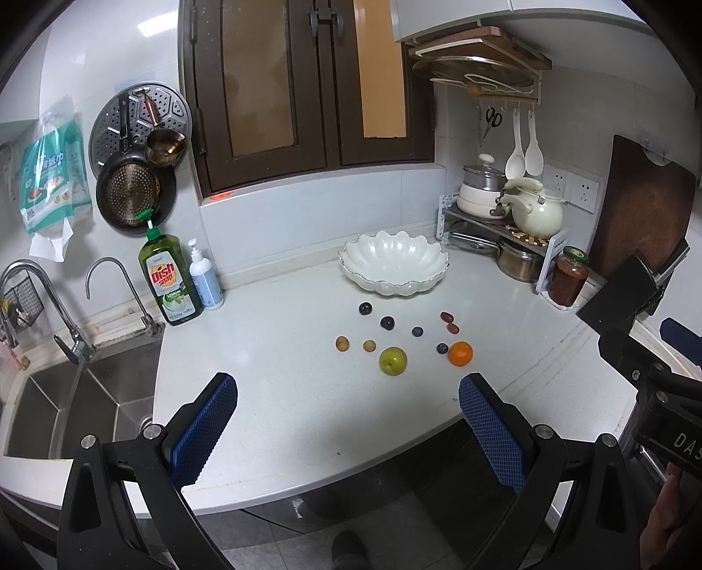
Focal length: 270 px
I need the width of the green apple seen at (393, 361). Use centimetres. Roughly 4.9 cm.
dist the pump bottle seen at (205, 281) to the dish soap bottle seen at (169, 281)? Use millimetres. Roughly 92 mm in a straight line.
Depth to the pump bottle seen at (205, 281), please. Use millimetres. That's 586 mm.
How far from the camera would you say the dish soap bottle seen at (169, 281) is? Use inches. Somewhere near 20.9 in.
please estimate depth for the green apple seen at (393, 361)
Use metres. Close to 0.435 m.
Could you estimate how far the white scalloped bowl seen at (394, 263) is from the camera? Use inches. The camera is 29.6 in from the white scalloped bowl seen at (394, 263).
